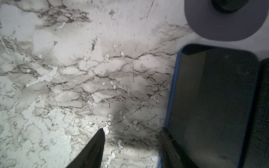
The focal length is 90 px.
Question: Given the blue-edged phone @ <211, 104> and the spot at <24, 80>, return the one farther from the camera.
Answer: the spot at <24, 80>

Question: Range to the spot at <210, 34>?
Answer: approximately 9.9 centimeters

Question: From the camera, how far is the spot at <176, 125>?
Answer: approximately 9.7 centimeters

Question: How far off is the spot at <119, 98> from whoever took this picture?
Answer: approximately 10.8 centimeters

